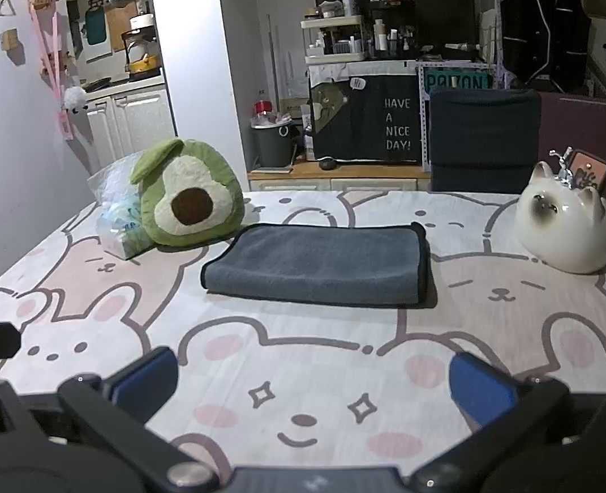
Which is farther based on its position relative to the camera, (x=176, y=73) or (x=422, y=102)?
(x=176, y=73)

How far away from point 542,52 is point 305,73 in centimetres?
143.5

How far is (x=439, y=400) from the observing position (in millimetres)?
361

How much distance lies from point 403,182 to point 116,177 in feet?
5.845

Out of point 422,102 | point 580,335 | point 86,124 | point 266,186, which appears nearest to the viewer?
point 580,335

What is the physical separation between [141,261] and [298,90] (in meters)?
2.169

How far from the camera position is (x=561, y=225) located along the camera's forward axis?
1.576 feet

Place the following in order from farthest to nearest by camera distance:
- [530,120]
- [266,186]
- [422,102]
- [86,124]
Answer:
[266,186] > [422,102] > [86,124] > [530,120]

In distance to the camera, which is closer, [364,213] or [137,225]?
[137,225]

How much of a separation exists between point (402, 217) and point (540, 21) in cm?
163.5

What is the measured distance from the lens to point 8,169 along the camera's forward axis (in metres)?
0.967

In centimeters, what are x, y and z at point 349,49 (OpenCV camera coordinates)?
(24.4, -104.8, 206.3)

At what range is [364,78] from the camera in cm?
208.1

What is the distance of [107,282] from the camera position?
62.1 centimetres

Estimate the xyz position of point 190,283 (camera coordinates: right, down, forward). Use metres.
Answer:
(-0.161, 0.053, 0.590)

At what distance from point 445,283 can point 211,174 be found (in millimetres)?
405

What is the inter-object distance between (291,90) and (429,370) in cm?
245.0

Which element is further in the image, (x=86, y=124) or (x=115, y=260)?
(x=86, y=124)

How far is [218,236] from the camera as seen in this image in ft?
2.284

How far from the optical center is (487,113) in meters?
1.183

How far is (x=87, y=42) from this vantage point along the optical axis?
2727mm

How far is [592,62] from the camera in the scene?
1579mm

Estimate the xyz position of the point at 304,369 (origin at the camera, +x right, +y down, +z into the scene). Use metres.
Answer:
(0.001, 0.127, 0.422)
